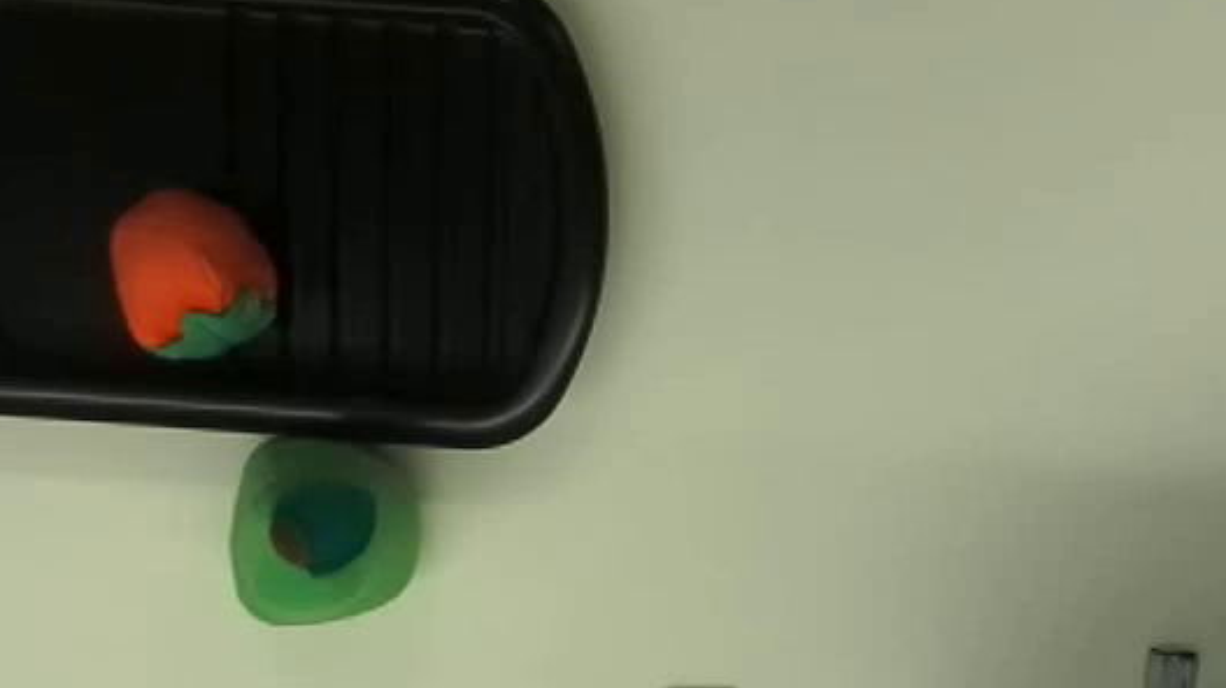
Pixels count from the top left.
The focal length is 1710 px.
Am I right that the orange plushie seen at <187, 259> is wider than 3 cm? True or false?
True.
